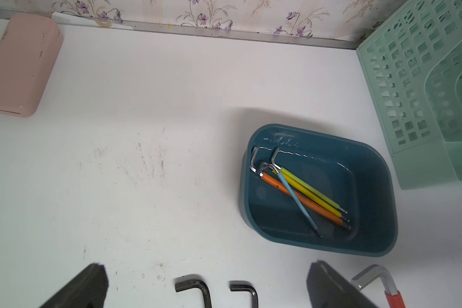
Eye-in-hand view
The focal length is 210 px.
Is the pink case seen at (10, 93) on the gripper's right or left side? left
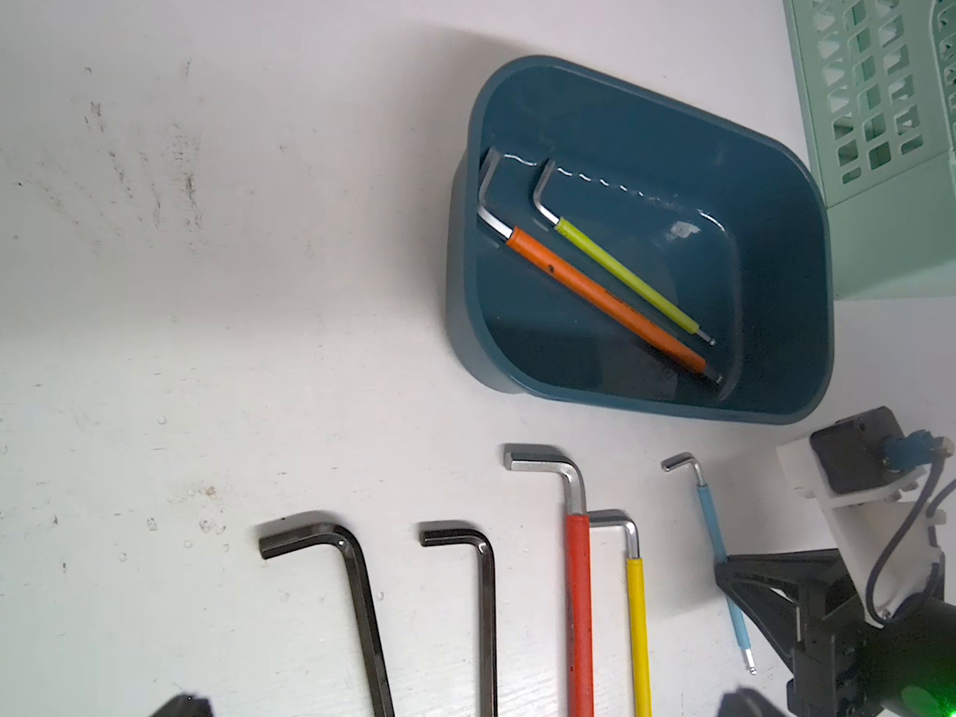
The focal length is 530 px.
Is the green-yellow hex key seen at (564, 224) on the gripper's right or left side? right
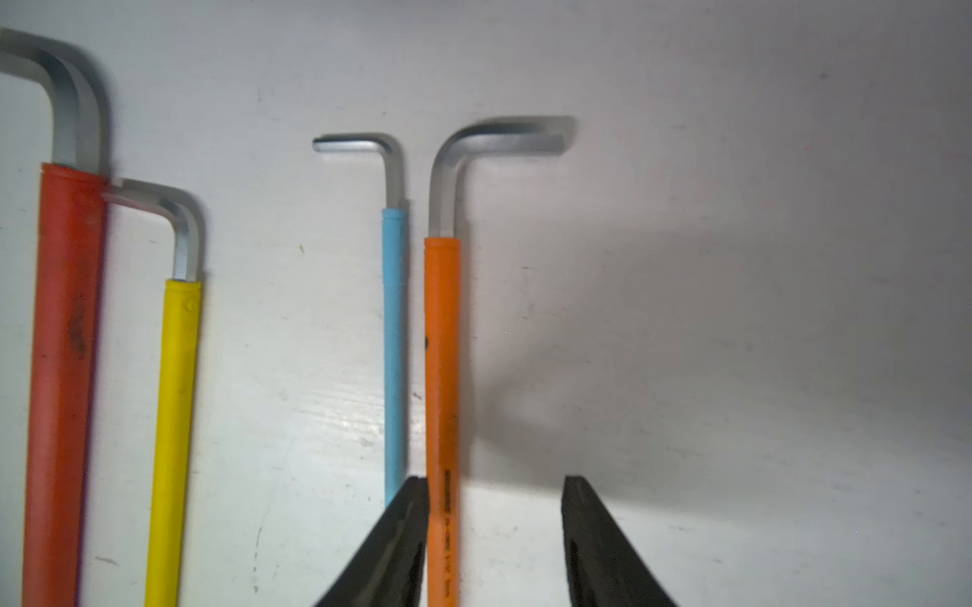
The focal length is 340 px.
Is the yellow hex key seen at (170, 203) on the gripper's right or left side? left
